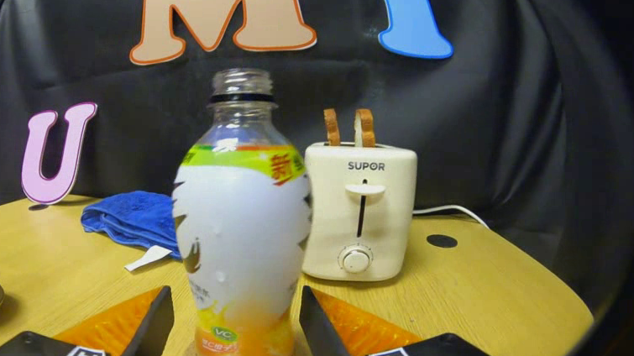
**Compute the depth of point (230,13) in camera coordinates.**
415mm

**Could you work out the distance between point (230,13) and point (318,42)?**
183mm

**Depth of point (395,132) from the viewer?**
466mm

